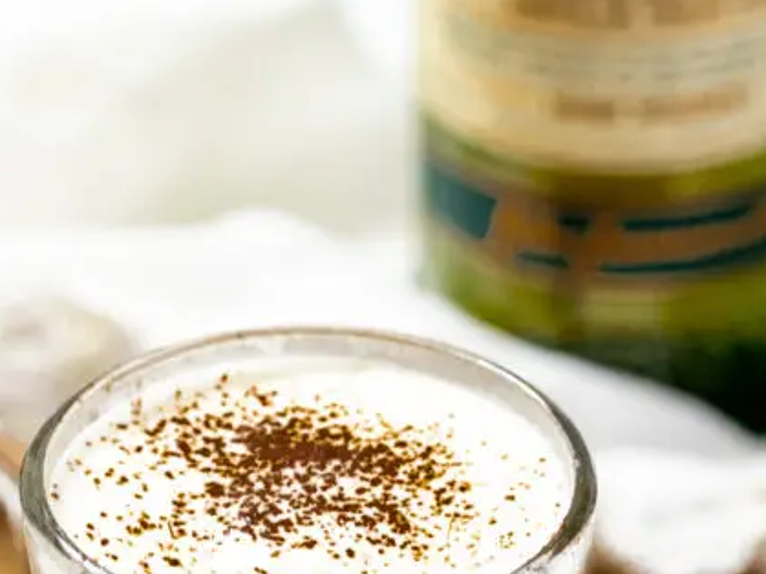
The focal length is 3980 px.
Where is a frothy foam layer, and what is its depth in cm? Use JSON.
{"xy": [309, 538], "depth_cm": 51.2}
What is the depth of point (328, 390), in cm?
54.5
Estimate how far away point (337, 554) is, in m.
0.51
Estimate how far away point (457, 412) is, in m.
0.54
